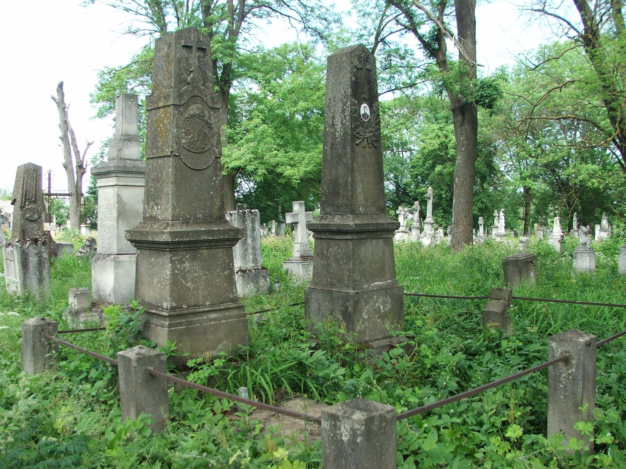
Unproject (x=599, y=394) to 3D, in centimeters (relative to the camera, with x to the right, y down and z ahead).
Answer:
(242, 135, 411)

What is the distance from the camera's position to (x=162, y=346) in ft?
14.3

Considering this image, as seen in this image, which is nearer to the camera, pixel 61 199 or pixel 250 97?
pixel 250 97

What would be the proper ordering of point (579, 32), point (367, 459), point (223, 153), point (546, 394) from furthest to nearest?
point (223, 153)
point (579, 32)
point (546, 394)
point (367, 459)

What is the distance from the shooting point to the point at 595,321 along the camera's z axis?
5832 mm

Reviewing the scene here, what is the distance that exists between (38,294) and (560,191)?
29850mm

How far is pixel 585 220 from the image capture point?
102 ft

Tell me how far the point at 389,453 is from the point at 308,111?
24097 millimetres

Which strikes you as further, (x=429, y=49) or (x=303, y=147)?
(x=303, y=147)

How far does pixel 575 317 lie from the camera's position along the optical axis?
613cm

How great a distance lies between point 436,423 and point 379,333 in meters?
1.99

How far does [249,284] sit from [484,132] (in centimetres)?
2233

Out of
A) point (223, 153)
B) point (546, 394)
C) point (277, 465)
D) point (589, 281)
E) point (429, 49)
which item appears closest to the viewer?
point (277, 465)

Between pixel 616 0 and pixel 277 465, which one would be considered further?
pixel 616 0

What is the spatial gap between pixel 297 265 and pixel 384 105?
69.4 feet

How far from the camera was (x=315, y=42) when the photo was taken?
953 inches

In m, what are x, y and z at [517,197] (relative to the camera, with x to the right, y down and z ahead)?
(15.56, -2.84, 37.09)

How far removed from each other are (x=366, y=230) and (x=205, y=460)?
10.2 ft

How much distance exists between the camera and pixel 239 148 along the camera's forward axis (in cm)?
2362

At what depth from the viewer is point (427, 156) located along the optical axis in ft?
115

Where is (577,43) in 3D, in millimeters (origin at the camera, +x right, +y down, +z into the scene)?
(6322, -4562, 11656)

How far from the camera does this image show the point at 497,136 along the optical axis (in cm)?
2069

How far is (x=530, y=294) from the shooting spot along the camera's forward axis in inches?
284
